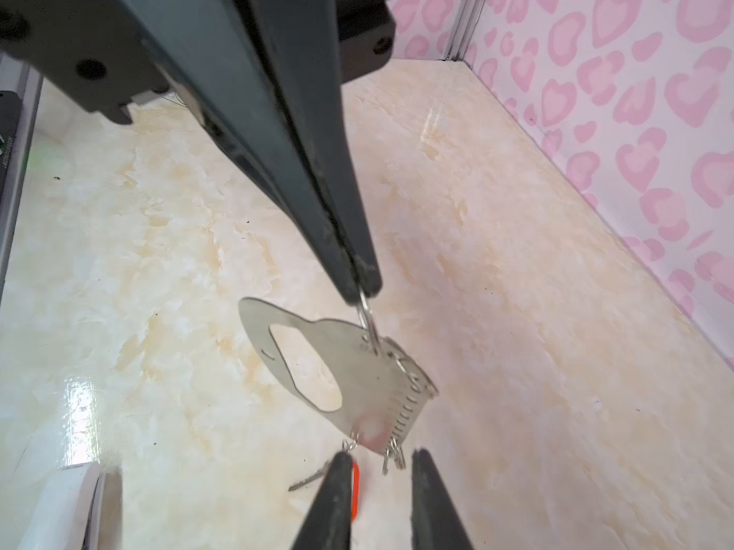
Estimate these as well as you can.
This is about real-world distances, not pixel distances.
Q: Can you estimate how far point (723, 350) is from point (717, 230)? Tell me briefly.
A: Between point (717, 230) and point (723, 350), the distance is 14.5 cm.
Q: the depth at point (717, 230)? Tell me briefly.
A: The distance from the camera to point (717, 230) is 42.6 cm.
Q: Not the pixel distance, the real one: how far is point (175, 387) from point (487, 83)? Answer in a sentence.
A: Point (487, 83) lies at a distance from point (175, 387) of about 76.6 cm.
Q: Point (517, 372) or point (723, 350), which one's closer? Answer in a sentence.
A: Weighing point (723, 350) against point (517, 372) for camera distance, the nearer is point (517, 372).
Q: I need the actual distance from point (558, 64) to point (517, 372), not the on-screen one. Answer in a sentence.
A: Measured in 3D, the distance from point (558, 64) to point (517, 372) is 51.6 cm.
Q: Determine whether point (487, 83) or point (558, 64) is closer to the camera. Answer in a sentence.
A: Of point (487, 83) and point (558, 64), the lower depth value goes to point (558, 64).
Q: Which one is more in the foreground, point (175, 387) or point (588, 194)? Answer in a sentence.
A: Between point (175, 387) and point (588, 194), the one closer to the camera is point (175, 387).
